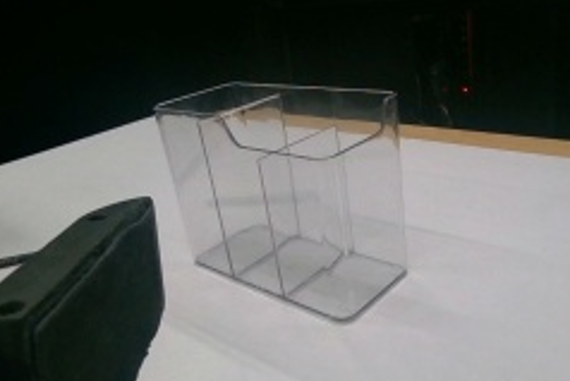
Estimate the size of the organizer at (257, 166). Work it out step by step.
Physical size ≈ 12.6 cm
Edges: (274, 84), (289, 301)
Size in the image = √((289 - 274)² + (301 - 84)²) = 218 px
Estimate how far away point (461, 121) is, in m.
2.160
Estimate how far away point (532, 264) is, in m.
0.285
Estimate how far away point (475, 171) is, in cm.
41.6
